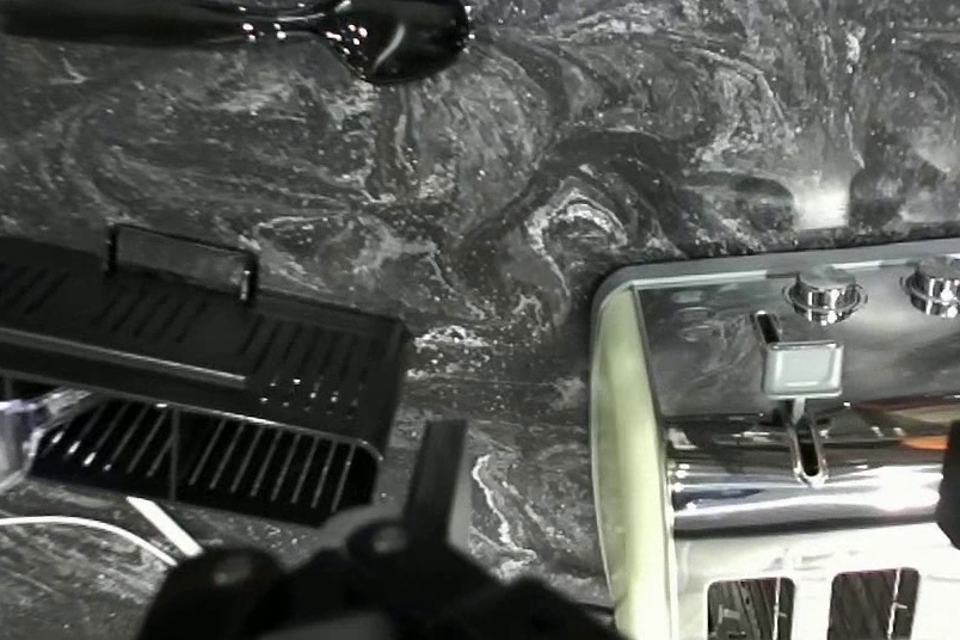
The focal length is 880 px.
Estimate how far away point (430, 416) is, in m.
0.52
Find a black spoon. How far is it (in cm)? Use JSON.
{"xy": [387, 23], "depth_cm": 37.8}
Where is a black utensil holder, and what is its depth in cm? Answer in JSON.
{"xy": [125, 342], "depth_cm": 41.0}
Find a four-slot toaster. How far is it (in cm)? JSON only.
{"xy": [912, 388], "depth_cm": 36.7}
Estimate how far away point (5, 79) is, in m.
0.42
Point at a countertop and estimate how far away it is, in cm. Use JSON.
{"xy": [506, 209], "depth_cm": 45.6}
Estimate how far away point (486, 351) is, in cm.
49.8
